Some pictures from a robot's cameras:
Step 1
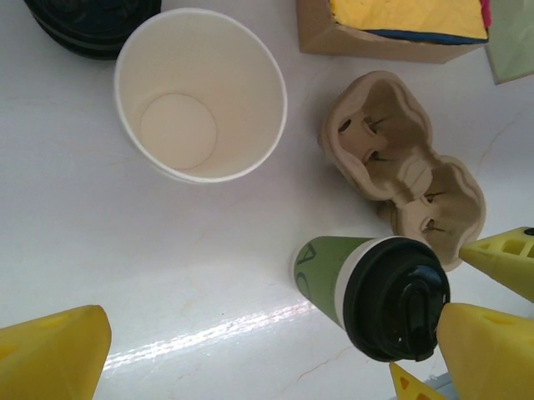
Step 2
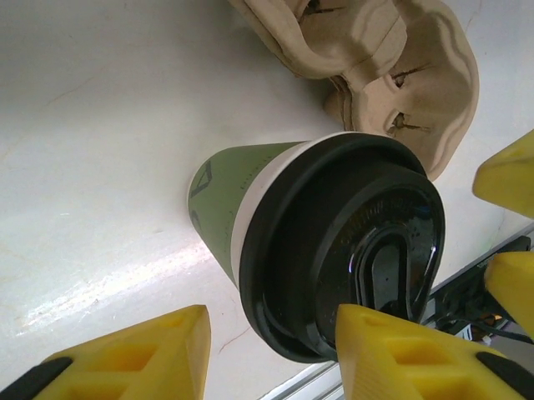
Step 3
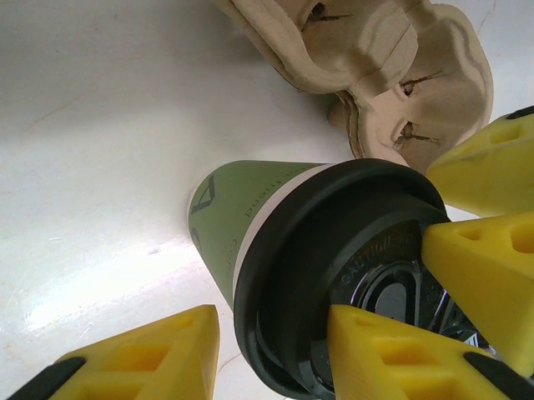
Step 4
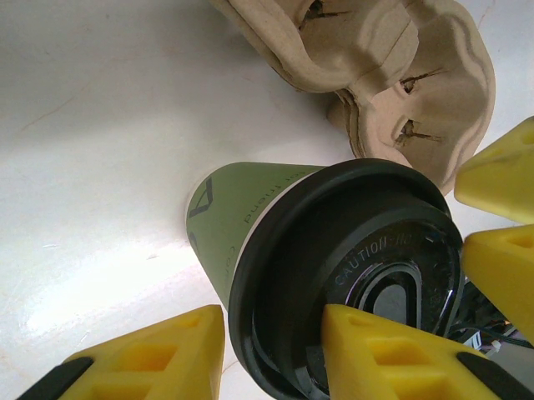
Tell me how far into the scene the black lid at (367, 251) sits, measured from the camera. The black lid at (367, 251) is at a depth of 9.4 centimeters.
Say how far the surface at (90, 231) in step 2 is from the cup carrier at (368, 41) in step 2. From the surface at (90, 231) in step 2 to the cup carrier at (368, 41) in step 2 it is 18.6 centimeters.
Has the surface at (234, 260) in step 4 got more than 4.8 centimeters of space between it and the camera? yes
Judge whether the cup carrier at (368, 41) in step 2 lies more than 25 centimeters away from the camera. no
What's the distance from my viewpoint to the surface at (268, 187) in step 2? The depth of the surface at (268, 187) in step 2 is 10.4 centimeters.
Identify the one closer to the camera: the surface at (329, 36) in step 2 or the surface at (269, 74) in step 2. Between the surface at (329, 36) in step 2 and the surface at (269, 74) in step 2, the one that comes first in depth is the surface at (329, 36) in step 2.
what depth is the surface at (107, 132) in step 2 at Seen from the camera, the surface at (107, 132) in step 2 lies at a depth of 17.5 centimeters.
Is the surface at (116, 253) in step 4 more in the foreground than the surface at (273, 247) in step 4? no
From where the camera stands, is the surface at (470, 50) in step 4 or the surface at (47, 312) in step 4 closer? Between the surface at (470, 50) in step 4 and the surface at (47, 312) in step 4, the one that comes first in depth is the surface at (47, 312) in step 4.
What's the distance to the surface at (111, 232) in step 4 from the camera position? Looking through the camera, the surface at (111, 232) in step 4 is about 17.3 centimeters away.
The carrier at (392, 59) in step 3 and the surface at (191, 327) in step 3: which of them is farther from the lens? Of the carrier at (392, 59) in step 3 and the surface at (191, 327) in step 3, the more remote from the camera is the carrier at (392, 59) in step 3.
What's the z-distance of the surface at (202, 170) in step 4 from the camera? The range from the camera to the surface at (202, 170) in step 4 is 19.0 centimeters.
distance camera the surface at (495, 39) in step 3 The surface at (495, 39) in step 3 sits 30.7 centimeters from the camera.
